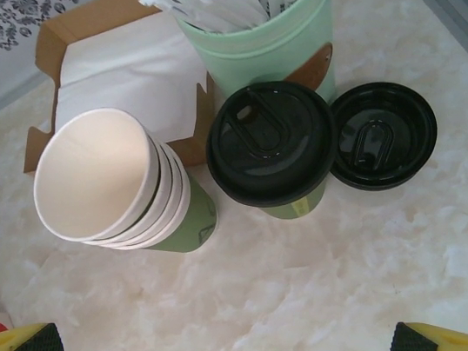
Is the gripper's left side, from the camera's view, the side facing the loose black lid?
No.
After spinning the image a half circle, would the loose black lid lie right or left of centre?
Left.
